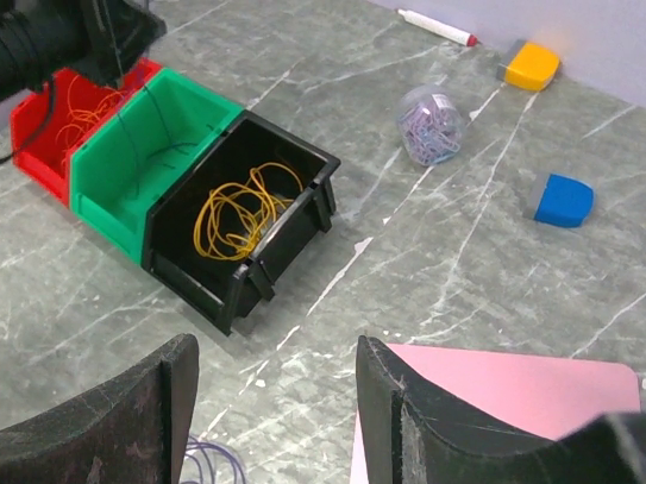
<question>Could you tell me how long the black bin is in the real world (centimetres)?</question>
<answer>18.2 centimetres</answer>
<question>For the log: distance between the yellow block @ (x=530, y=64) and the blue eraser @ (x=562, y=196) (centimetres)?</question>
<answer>16.5 centimetres</answer>
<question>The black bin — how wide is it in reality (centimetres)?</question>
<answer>12.8 centimetres</answer>
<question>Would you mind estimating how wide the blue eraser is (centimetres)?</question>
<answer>5.4 centimetres</answer>
